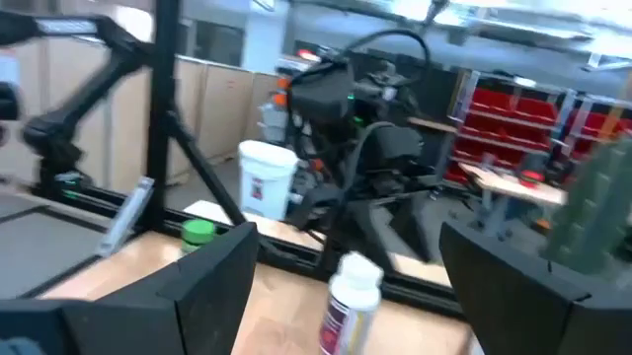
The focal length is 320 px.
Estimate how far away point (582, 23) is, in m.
3.992
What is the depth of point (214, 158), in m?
3.625
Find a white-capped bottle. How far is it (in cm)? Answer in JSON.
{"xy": [354, 282], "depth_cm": 39.5}
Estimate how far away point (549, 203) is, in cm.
207.3
